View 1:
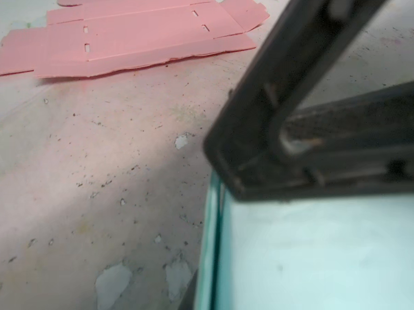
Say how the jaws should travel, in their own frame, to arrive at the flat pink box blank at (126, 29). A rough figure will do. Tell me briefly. Looks like 126 mm to the left, 77 mm up and 272 mm forward.
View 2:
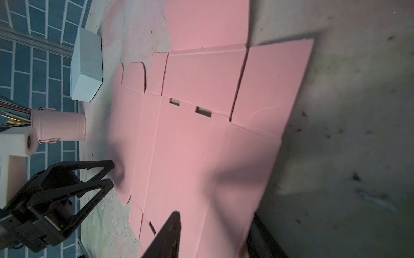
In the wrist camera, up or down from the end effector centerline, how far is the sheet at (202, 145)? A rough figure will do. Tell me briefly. 28 mm up.
